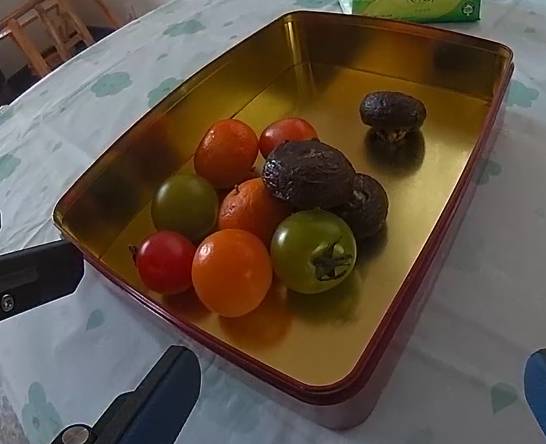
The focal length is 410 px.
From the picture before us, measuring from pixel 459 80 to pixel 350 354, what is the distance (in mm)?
202

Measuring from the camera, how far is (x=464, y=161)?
21.7 cm

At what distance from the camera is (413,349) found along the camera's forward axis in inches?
6.14

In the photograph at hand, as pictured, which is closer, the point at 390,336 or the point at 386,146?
the point at 390,336

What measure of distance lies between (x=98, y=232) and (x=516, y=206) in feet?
0.771

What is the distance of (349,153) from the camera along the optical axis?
240 millimetres

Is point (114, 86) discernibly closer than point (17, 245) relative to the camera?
No

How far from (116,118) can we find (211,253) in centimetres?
23.2

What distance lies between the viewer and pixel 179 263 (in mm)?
184

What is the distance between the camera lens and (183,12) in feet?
1.649

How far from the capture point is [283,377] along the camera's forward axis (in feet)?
0.368

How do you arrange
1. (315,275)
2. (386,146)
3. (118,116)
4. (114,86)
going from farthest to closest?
1. (114,86)
2. (118,116)
3. (386,146)
4. (315,275)

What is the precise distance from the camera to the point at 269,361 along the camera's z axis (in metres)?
0.168

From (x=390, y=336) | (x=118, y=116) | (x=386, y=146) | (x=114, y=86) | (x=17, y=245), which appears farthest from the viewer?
(x=114, y=86)

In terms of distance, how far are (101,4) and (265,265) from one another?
1.502 m

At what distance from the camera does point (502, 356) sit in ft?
0.467

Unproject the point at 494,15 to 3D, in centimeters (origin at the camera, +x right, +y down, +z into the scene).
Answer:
(22.4, -22.6, 34.4)

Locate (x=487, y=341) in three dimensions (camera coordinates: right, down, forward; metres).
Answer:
(0.089, 0.051, 0.149)

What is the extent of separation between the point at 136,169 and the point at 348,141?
0.131m

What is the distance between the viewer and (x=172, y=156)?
0.255 m

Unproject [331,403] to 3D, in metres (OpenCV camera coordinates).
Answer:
(0.015, 0.053, 0.110)

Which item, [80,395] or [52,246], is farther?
[80,395]

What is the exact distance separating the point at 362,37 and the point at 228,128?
0.131 m
